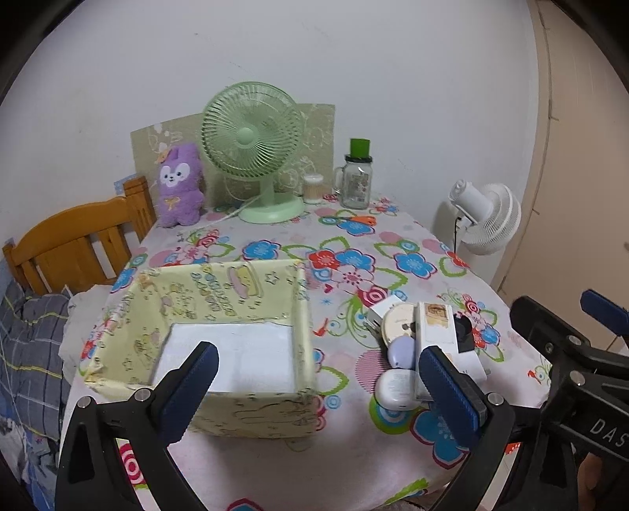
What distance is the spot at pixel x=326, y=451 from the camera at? 17.9 centimeters
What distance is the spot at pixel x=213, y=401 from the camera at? 12.9 centimeters
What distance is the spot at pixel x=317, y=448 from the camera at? 18.2 centimeters
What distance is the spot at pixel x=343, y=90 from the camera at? 53.4 centimeters
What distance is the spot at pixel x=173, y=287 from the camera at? 24.9 centimeters
